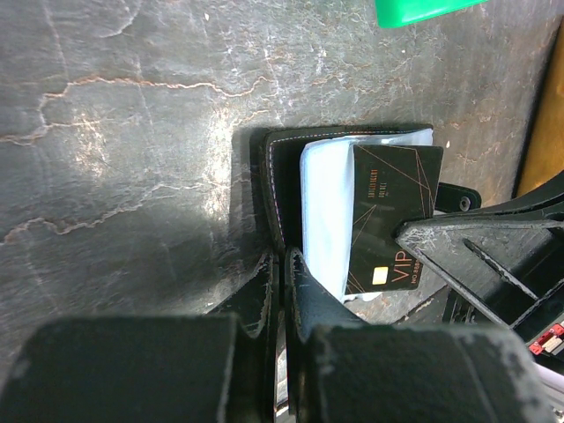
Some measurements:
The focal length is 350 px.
In camera coordinates, the spot at pixel (x=19, y=345) has a depth of 0.090 m.
In camera coordinates, the spot at pixel (x=353, y=144) has a depth of 0.163 m.
The depth gap between the spot at pixel (x=49, y=142) and the farther spot at pixel (x=335, y=72) is 0.070 m.
A string stretched from the spot at pixel (x=164, y=141) to the spot at pixel (x=318, y=196) would measure 0.068 m.
The spot at pixel (x=156, y=280) and the spot at pixel (x=353, y=144) are 0.105 m apart.
Of the spot at pixel (x=318, y=196) and the spot at pixel (x=156, y=280), the one with the larger depth is the spot at pixel (x=318, y=196).
The spot at pixel (x=19, y=345) lies at a distance from the spot at pixel (x=49, y=142) of about 0.054 m.
By my estimate, the spot at pixel (x=164, y=141) is 0.105 m from the camera.
